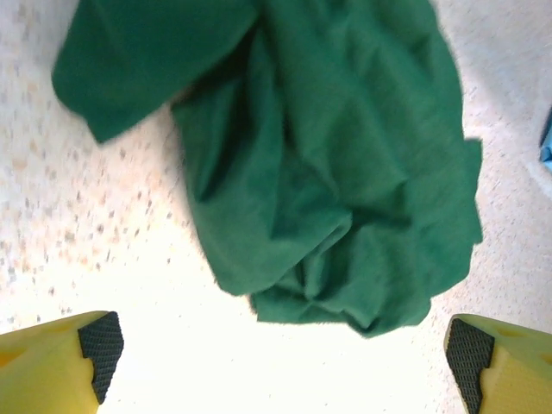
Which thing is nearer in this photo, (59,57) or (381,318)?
(59,57)

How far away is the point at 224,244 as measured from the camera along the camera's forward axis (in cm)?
17.8

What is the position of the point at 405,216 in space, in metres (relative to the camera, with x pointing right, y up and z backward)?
(0.089, -0.007, -0.230)

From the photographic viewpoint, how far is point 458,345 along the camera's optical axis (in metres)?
0.087

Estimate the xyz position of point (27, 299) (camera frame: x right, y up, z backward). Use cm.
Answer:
(-11.8, -4.4, -15.8)

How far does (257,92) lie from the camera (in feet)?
0.541

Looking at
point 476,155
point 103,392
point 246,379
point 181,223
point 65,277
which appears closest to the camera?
point 103,392

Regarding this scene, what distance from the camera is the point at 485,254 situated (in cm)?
41.9

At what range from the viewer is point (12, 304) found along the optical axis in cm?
15.5

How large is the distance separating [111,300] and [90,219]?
45mm

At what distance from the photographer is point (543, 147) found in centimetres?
47.7

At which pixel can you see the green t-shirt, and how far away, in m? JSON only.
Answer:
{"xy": [328, 172], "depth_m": 0.206}

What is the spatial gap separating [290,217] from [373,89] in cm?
8.9

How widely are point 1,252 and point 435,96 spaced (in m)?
0.248

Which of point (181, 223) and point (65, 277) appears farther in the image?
point (181, 223)

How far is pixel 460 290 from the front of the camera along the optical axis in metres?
0.391

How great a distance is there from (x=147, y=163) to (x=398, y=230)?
0.543 ft

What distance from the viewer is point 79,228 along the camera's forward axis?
0.167 metres
